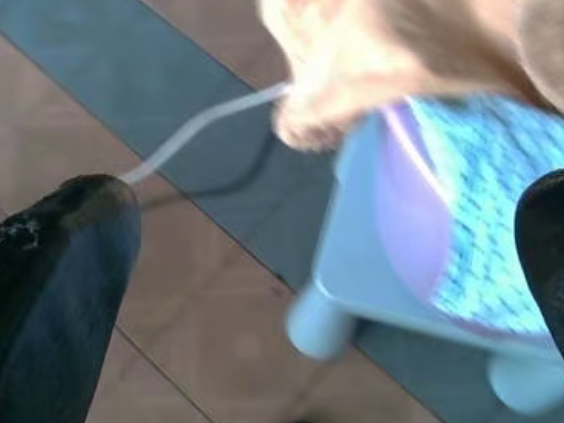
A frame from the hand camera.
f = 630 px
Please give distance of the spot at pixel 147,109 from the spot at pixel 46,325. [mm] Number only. 845
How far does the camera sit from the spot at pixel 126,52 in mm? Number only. 899
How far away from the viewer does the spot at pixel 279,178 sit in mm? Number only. 860
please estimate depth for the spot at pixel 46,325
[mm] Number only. 68
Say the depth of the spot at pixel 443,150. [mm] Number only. 233
